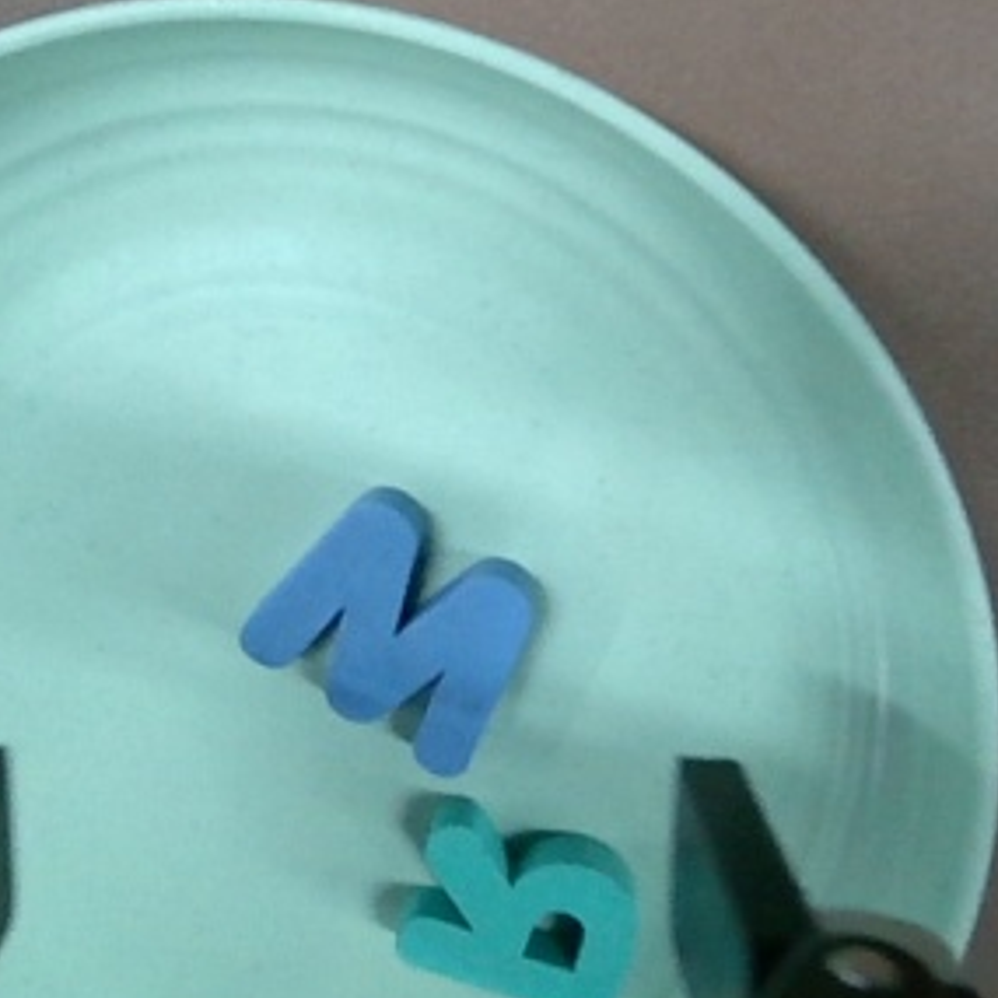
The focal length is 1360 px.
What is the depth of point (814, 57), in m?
0.188
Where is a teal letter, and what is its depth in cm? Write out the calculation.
Location: (516, 912)
Edge pixels: (437, 884), (631, 943)
Size in pixels = √((631 − 437)² + (943 − 884)²) = 203 px
Physical size ≈ 3.0 cm
Distance = focal length × physical size / size in pixels = 1360 × 3.0 / 203 = 20.1 cm
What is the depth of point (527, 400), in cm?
19.7
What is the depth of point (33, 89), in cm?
18.3
